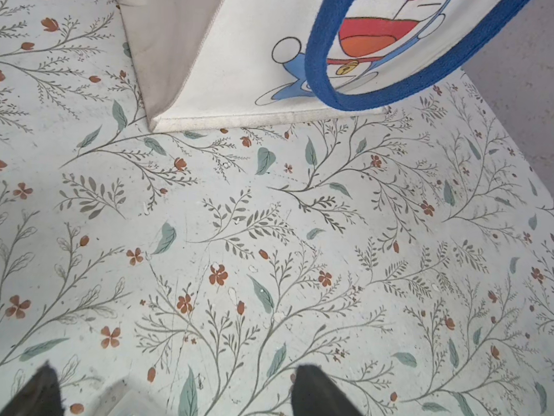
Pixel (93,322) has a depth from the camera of 219 millimeters.
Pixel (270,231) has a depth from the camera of 321 millimeters.
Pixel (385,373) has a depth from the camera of 335 millimeters.
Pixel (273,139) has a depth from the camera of 361 millimeters.
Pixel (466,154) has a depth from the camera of 529 millimeters.
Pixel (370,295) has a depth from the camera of 357 millimeters.
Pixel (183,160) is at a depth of 296 millimeters.
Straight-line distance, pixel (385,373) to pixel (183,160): 238 millimeters.
